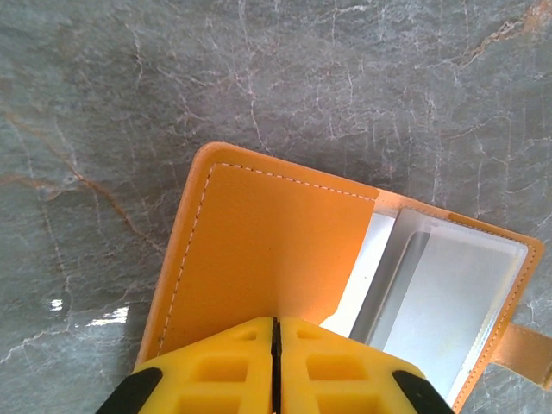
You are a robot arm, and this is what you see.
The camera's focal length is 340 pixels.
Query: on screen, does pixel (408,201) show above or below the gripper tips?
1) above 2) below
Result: 1
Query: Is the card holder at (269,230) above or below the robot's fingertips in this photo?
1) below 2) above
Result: 2
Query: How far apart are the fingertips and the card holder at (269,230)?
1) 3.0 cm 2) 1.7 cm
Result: 1
